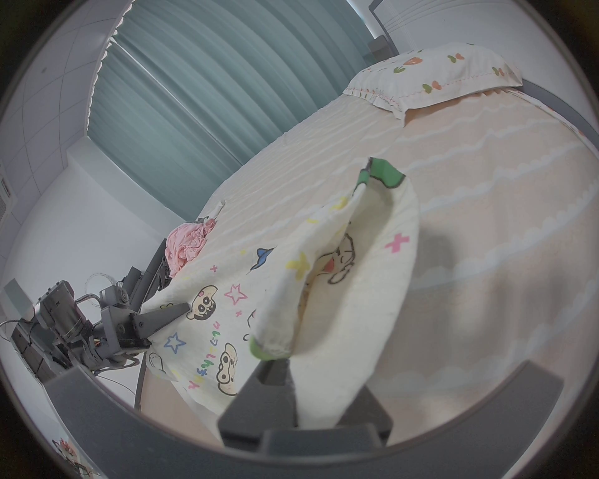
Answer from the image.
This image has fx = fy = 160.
Report the depth difference of the point at 204,124 with respect to the point at 187,307.

From the viewpoint, the point at 204,124 is farther than the point at 187,307 by approximately 105.2 centimetres.

From the camera's point of view, is the point at 421,195 or the point at 240,109 farther away?

Checking the point at 240,109 against the point at 421,195, the farther from the camera turns out to be the point at 240,109.

What's the camera's distance to the point at 167,273?

The image puts the point at 167,273 at a depth of 71.5 centimetres.

Depth estimate for the point at 205,279, please.

From where the picture was taken, the point at 205,279 is about 19.5 centimetres away.

